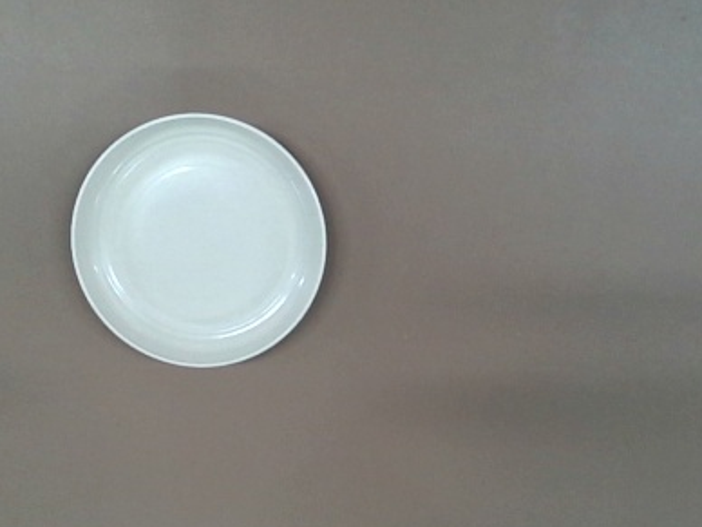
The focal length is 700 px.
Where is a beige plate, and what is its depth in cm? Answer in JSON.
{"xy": [199, 238], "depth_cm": 56.4}
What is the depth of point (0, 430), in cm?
61.5
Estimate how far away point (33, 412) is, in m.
0.610
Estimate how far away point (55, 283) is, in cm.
58.1
